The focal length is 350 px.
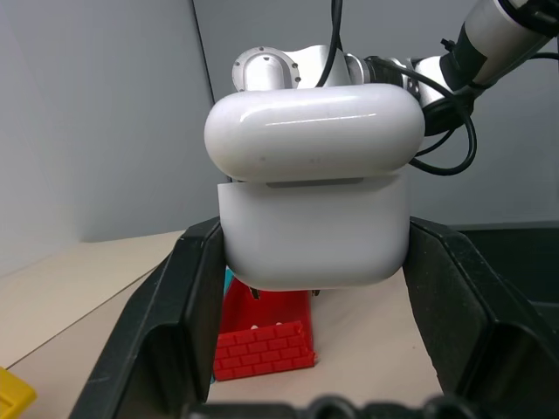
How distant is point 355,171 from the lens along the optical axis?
0.257 ft

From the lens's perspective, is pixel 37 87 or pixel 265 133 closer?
pixel 265 133

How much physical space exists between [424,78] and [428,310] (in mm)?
300

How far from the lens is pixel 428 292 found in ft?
0.257

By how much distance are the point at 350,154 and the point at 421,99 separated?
0.987 ft

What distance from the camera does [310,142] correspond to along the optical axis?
7.4cm

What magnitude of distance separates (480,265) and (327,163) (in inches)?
1.44

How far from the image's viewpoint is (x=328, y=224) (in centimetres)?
8.5

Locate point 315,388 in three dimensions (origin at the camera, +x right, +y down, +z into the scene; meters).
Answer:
(0.022, 0.109, 0.209)

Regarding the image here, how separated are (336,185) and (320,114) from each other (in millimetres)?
19

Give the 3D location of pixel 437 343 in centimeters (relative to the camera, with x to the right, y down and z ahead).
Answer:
(3.4, 2.8, 7.3)

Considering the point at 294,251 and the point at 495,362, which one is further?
the point at 294,251

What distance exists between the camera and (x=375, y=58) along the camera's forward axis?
1.085ft

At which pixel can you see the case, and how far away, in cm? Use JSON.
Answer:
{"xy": [314, 227], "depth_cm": 8.6}

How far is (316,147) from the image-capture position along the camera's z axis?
7.4cm

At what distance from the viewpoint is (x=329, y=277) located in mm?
88

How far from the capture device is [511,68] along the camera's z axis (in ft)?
0.981

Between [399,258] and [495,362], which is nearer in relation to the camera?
[495,362]
